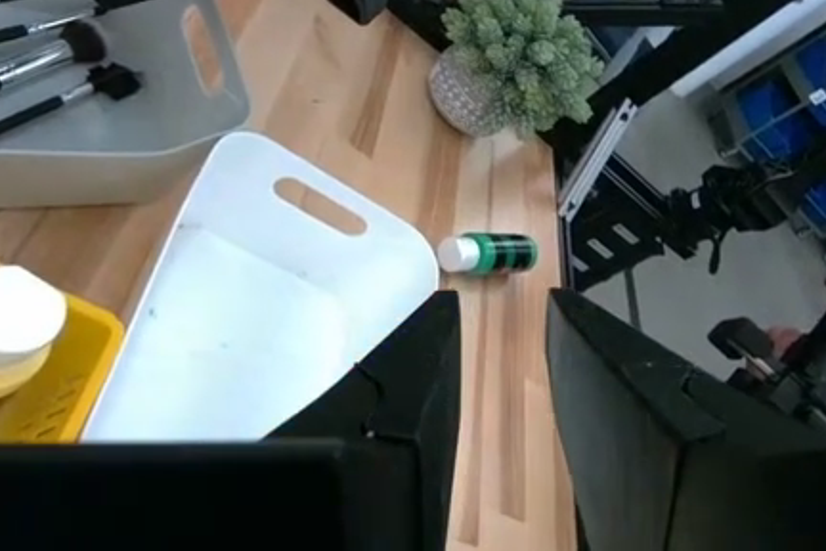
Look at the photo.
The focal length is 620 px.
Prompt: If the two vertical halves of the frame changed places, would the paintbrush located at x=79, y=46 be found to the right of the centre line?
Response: yes

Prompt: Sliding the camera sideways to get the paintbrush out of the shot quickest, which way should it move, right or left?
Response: right

